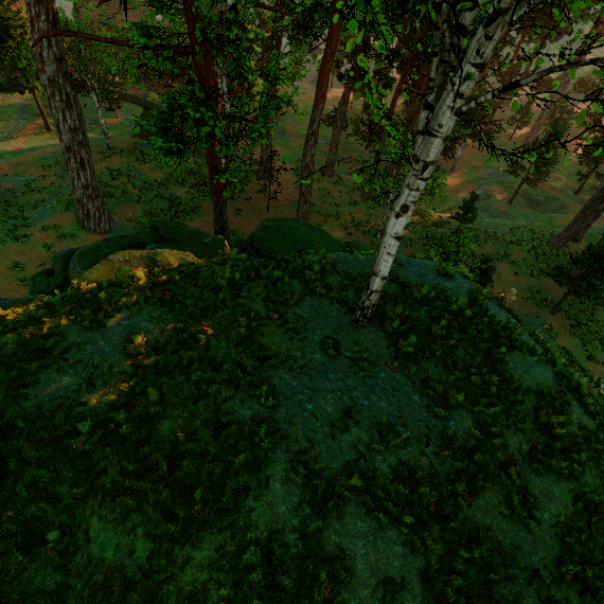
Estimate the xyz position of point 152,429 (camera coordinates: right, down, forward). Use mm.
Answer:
(-2746, 2337, 6289)

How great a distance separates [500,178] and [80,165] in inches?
1771

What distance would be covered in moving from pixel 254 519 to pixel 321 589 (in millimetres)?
1422

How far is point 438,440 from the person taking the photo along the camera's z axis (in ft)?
24.2

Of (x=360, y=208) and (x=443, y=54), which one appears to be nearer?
(x=443, y=54)

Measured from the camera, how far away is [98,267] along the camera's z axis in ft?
33.1

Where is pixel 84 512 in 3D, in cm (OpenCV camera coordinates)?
(-332, 321, 527)

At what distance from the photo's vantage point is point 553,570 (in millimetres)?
7209

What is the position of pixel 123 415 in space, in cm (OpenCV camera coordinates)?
(-322, 205, 620)

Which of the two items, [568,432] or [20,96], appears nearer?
[568,432]

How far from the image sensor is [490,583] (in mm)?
6817

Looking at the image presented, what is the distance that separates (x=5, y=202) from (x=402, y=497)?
32.9 meters

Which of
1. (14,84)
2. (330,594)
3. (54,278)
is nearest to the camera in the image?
(330,594)

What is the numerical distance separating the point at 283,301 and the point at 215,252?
5300mm

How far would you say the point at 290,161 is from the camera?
3802 centimetres

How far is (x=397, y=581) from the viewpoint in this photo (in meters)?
6.08

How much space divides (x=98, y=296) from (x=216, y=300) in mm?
2720

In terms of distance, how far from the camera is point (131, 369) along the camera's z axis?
23.1 feet

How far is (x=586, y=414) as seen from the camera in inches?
390

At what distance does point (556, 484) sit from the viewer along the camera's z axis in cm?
799

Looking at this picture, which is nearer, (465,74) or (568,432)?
(465,74)

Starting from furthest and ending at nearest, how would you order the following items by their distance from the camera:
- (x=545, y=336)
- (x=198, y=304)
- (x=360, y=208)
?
1. (x=360, y=208)
2. (x=545, y=336)
3. (x=198, y=304)

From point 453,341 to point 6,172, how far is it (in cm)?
3768
